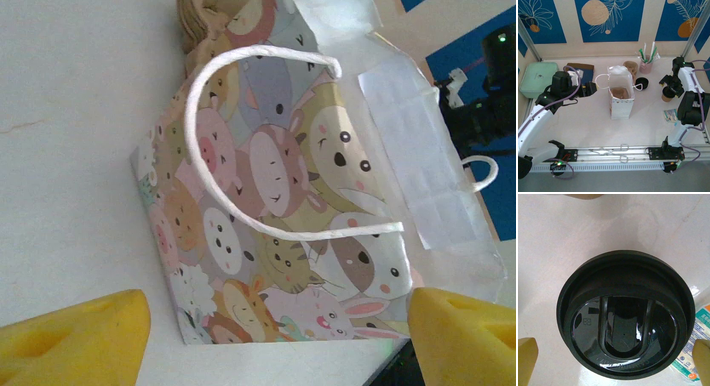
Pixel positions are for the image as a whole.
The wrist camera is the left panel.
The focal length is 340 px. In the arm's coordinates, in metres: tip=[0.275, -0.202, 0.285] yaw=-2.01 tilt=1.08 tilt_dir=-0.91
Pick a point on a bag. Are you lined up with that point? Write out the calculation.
Bag: pixel (282, 190)
Going straight down, the gripper lands at: (70, 332)
Error right in the picture ≈ 0.051 m
Error up in the picture ≈ 0.070 m
Picture right, in the arm's axes = (cos(yaw), sin(yaw)) = (cos(-2.01), sin(-2.01)) = (-0.425, -0.905)
Picture up, in the arm's axes = (-sin(yaw), cos(yaw)) = (0.905, -0.425)
Move = error right · picture right + error up · picture up = 0.051 · (-0.425, -0.905) + 0.070 · (0.905, -0.425) = (0.042, -0.076) m
Target = tip + move = (0.275, -0.202) + (0.042, -0.076) = (0.317, -0.278) m
Length of the move = √(0.042² + (-0.076)²) = 0.087 m
Lined up (within 0.02 m)? 0.087 ≥ 0.02, so no
